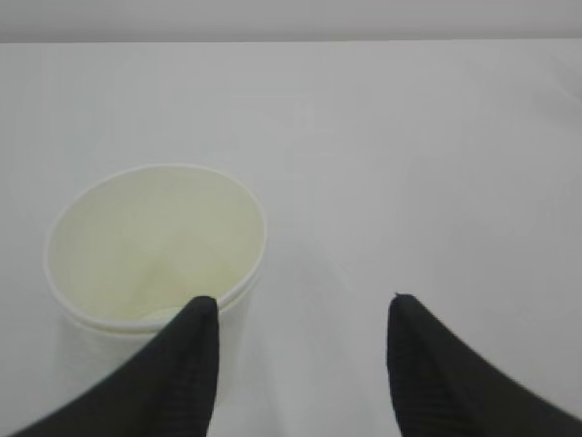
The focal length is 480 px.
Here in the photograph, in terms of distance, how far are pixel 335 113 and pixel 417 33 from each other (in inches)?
8.47

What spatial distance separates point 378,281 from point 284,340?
0.06 meters

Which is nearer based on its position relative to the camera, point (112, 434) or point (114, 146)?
point (112, 434)

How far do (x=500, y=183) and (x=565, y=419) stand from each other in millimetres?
293

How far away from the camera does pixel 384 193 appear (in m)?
0.32

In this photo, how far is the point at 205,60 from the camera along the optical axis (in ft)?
1.42

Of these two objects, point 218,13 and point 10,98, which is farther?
point 218,13

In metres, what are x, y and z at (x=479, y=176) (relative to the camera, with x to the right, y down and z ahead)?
(0.132, -0.029, 0.340)

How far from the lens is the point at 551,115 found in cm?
42.1

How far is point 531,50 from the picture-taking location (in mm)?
530

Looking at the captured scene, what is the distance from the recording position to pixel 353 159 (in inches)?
13.42

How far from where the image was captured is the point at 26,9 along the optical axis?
0.42 meters

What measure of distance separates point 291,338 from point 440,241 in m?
0.11

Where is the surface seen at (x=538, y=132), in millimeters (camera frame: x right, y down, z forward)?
(202, -71, 396)

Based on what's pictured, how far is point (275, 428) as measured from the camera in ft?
0.64

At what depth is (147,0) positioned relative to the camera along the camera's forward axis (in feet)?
1.44

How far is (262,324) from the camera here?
23.1cm

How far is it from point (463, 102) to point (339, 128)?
0.421 feet

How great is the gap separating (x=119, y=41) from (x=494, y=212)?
368mm

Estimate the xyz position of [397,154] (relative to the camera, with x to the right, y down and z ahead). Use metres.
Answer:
(0.078, -0.047, 0.352)

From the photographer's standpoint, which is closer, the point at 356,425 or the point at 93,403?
the point at 93,403

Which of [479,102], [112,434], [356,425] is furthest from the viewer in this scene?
[479,102]

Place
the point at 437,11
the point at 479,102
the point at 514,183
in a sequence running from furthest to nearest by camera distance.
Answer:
the point at 437,11
the point at 479,102
the point at 514,183
